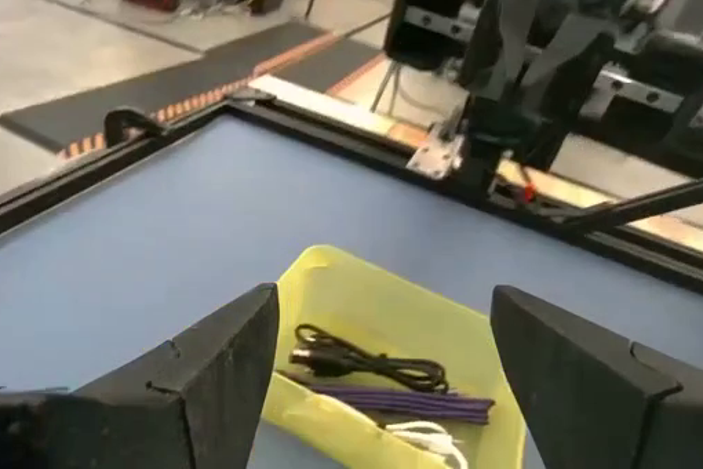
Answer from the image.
Operator: Depth to the yellow bin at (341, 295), please.
Robot: 38.4 centimeters
Operator: How big is the sideways gap from the hand to the yellow bin, and which way?
Robot: 1.6 centimeters to the left
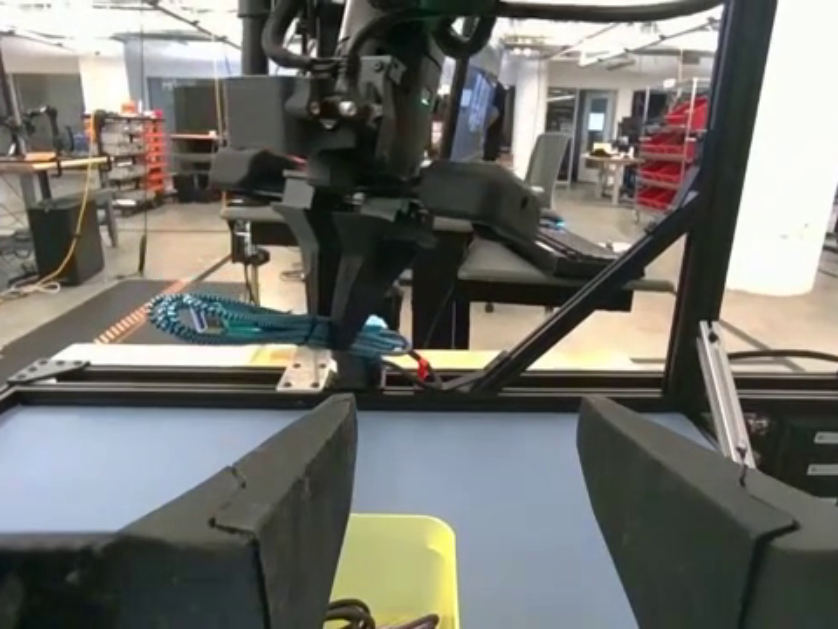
Operator: Depth to the yellow bin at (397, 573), please.
Robot: 35.0 centimeters
Operator: How big is the sideways gap from the hand to the yellow bin, and which way?
Robot: 2.4 centimeters to the left
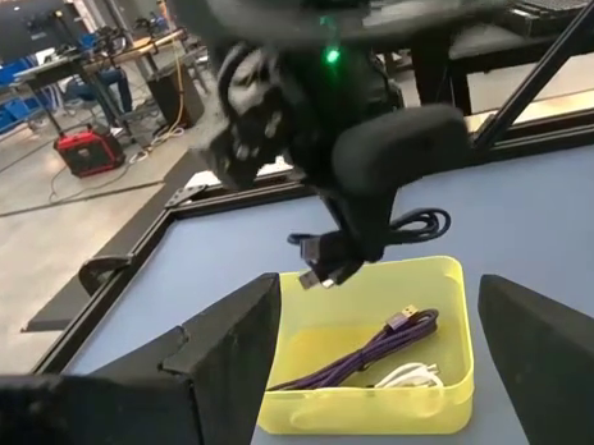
Operator: Depth to the yellow bin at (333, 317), please.
Robot: 41.2 centimeters
Operator: How big is the sideways gap from the hand to the yellow bin, and which way?
Robot: 2.2 centimeters to the left
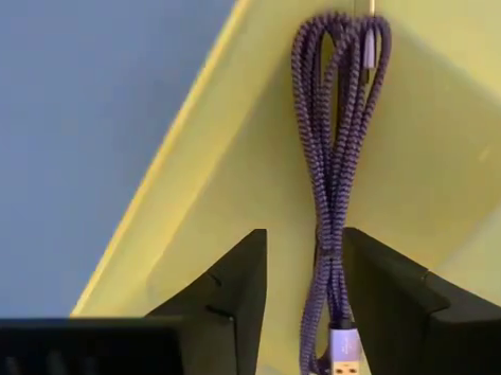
Operator: Depth to the yellow bin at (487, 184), please.
Robot: 14.1 centimeters
Operator: How big is the sideways gap from the hand to the yellow bin, and which way?
Robot: 7.4 centimeters to the right
